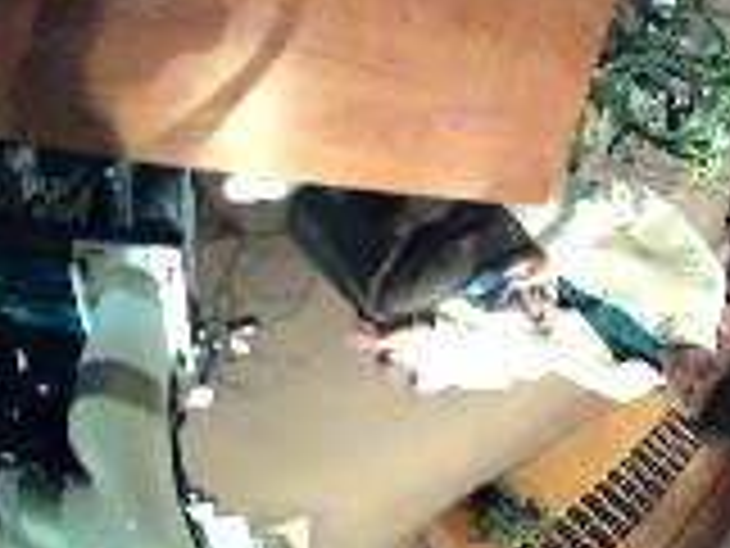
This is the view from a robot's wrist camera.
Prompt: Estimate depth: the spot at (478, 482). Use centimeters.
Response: The camera is 376.2 cm from the spot at (478, 482).

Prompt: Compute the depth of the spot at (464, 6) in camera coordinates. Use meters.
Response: Maybe 0.257 m.

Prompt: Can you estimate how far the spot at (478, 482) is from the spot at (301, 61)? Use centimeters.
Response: approx 460.5 cm

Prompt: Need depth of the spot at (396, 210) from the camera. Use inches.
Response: The depth is 46.8 in.

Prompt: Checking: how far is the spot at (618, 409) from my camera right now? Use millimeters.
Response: Depth: 3929 mm.

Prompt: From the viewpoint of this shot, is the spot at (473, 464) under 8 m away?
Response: Yep

